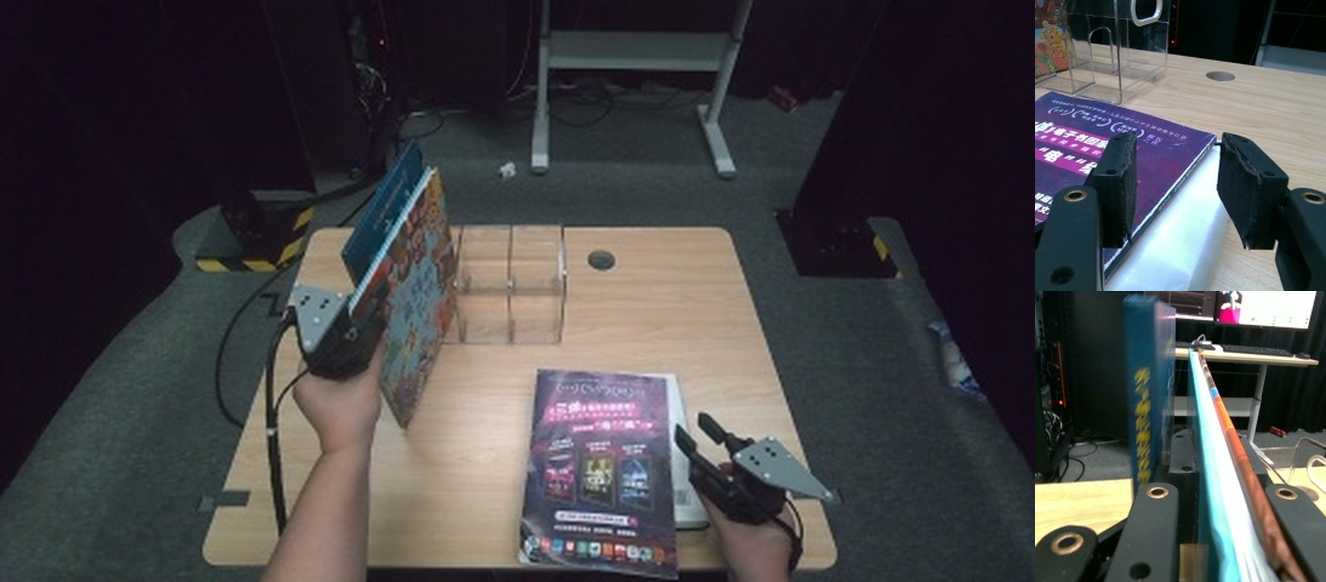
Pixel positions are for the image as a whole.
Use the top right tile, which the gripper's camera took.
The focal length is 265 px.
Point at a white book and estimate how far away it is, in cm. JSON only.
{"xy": [1185, 241], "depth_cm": 13.5}
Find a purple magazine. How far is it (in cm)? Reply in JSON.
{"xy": [1051, 158], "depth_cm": 17.9}
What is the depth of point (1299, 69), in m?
1.693
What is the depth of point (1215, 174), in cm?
17.8
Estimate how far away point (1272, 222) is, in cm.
7.6
